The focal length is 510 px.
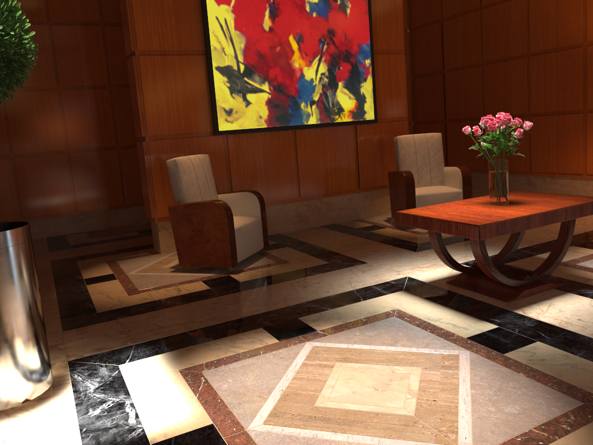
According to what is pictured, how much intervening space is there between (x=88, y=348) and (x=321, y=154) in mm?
3539

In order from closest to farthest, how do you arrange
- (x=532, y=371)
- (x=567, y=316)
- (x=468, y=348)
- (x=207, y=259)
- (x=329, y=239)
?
(x=532, y=371) < (x=468, y=348) < (x=567, y=316) < (x=207, y=259) < (x=329, y=239)

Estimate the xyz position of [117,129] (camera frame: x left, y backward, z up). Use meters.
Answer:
(2.40, -6.88, 0.97)

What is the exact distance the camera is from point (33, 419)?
2169 millimetres

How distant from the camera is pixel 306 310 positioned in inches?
126

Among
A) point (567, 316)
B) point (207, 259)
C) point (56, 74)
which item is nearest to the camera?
point (567, 316)

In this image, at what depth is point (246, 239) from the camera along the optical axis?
4.42 metres

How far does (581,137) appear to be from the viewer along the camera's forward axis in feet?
21.0

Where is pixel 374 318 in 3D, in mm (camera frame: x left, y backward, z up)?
(-455, -2995, -679)

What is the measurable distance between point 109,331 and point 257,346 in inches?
39.9

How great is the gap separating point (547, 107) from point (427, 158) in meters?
2.23

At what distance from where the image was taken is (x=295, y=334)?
2847 mm

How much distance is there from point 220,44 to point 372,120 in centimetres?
197

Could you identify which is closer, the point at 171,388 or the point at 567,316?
the point at 171,388

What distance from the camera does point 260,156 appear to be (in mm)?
5473

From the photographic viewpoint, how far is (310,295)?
3500 millimetres

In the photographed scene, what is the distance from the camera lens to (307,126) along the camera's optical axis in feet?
18.4

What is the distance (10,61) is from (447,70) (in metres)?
7.25

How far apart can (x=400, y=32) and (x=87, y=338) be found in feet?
16.1

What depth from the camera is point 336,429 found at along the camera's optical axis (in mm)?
1925

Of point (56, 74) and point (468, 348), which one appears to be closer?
point (468, 348)

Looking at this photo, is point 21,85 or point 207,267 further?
point 207,267

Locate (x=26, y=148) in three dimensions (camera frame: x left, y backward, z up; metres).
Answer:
(3.36, -6.39, 0.67)
